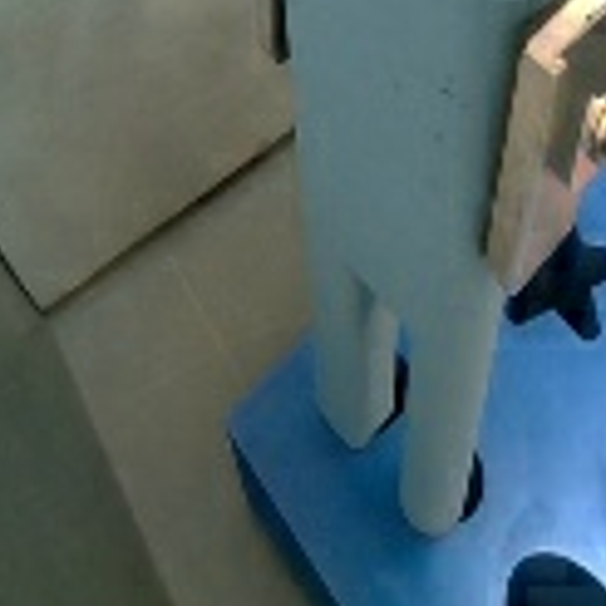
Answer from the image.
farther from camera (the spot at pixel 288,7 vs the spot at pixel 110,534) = spot at pixel 110,534
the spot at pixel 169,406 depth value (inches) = 12.3
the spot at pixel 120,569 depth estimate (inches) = 10.1
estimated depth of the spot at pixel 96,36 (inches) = 12.9
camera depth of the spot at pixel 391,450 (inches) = 9.5
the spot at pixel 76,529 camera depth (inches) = 9.7
